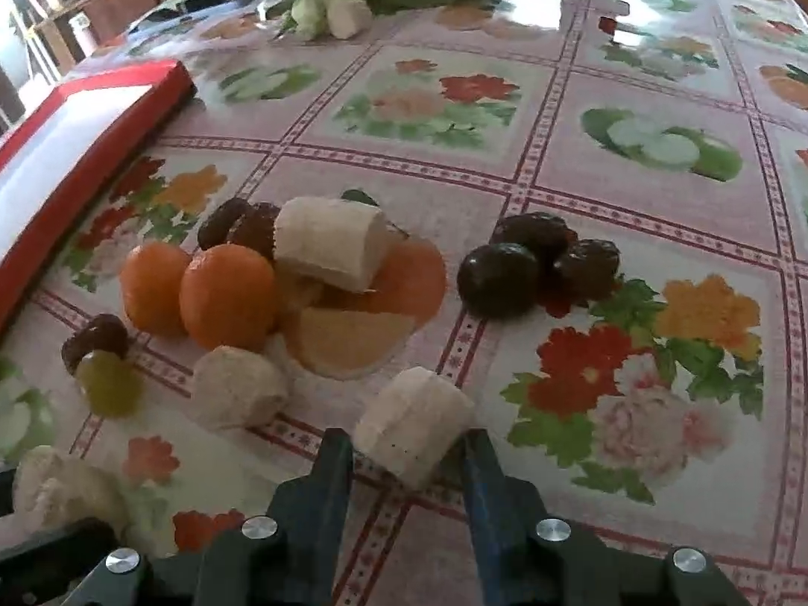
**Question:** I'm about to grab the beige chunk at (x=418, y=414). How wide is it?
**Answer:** 2.3cm.

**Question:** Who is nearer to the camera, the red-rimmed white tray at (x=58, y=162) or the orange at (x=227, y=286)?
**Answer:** The orange.

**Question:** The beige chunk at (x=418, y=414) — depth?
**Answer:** 11.4cm.

